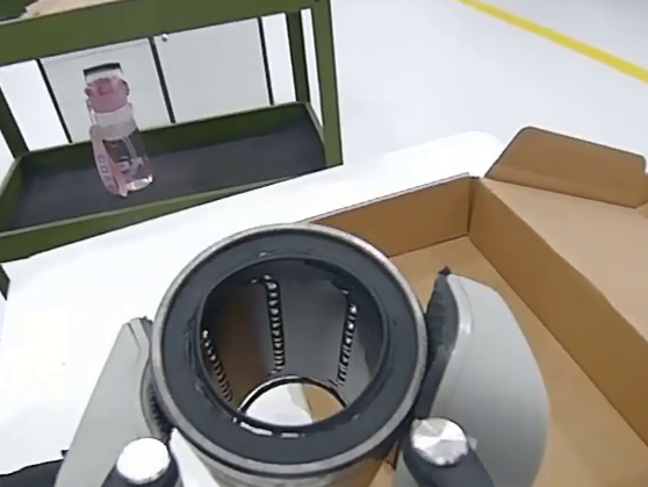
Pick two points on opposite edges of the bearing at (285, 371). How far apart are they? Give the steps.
True span ≈ 5.2 cm
Edges: (191, 446), (403, 279)
Apparent span = sqrt((403 - 191)^2 + (446 - 279)^2) = 270 px
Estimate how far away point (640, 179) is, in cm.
54.1
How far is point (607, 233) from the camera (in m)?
0.468
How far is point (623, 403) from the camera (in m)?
0.366
